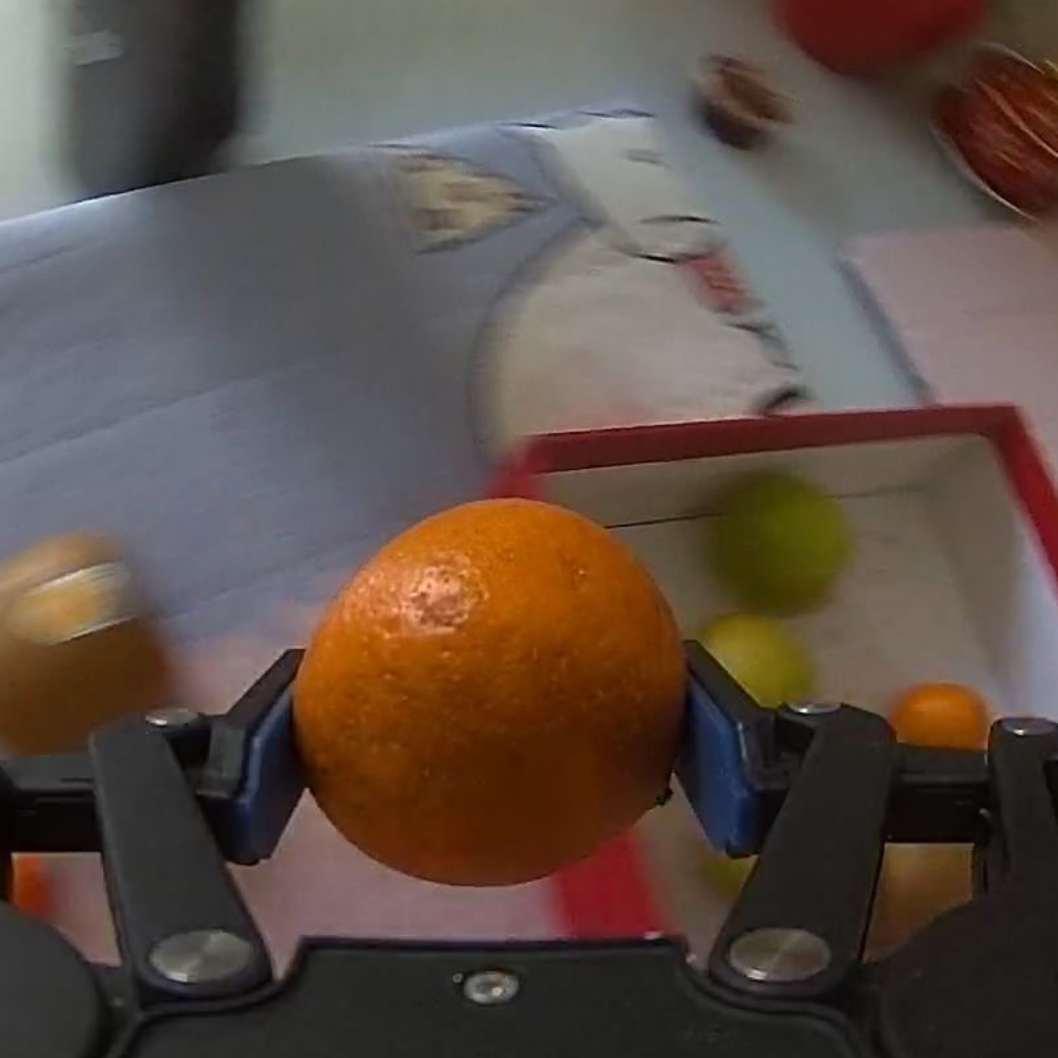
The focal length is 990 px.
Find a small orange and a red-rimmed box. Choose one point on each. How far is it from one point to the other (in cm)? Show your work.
Small orange: at (487, 691), depth ≈ 10.9 cm
Red-rimmed box: at (965, 577), depth ≈ 38.0 cm
Offset in the image plane ≈ 20.5 cm
Depth offset = 38.0 - 10.9 = 27.1 cm
Straight-line distance = √(offset in the image plane² + depth offset²) = √(20.5² + 27.1²) = 34.0 cm
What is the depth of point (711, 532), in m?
0.342
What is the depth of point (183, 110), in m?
0.341
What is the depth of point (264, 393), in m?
0.327
